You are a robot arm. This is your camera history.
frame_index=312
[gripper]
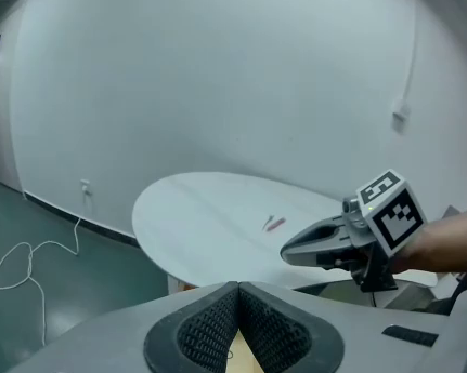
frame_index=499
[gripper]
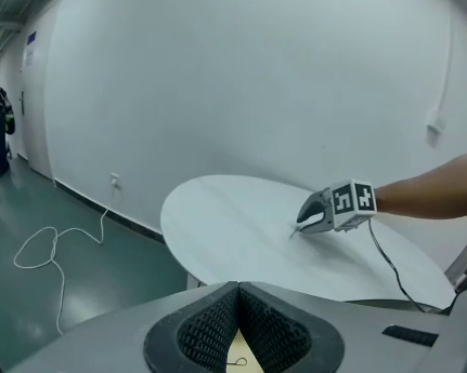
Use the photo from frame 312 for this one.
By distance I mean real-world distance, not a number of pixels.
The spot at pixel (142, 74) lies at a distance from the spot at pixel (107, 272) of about 122 centimetres.
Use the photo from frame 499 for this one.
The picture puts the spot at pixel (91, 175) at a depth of 116 centimetres.
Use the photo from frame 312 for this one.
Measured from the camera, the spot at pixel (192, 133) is 78 centimetres away.
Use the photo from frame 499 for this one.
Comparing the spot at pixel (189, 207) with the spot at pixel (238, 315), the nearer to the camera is the spot at pixel (238, 315).
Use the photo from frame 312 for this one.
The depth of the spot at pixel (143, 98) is 73 centimetres.
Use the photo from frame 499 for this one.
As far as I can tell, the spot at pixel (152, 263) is 102 centimetres from the camera.
